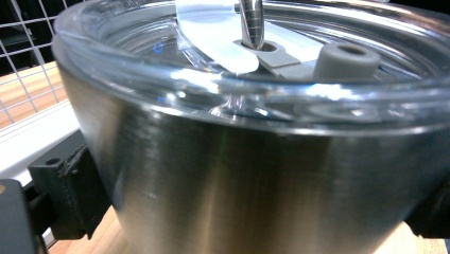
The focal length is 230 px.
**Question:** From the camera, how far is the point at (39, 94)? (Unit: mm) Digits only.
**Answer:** 330

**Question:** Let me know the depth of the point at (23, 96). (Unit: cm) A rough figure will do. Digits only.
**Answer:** 33

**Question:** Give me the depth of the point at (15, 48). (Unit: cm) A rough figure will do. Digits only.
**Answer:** 114

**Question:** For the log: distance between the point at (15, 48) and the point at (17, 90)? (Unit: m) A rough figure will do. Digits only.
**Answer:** 1.14

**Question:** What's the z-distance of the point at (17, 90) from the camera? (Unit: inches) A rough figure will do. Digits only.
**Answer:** 13

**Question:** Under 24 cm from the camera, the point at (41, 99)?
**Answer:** No.

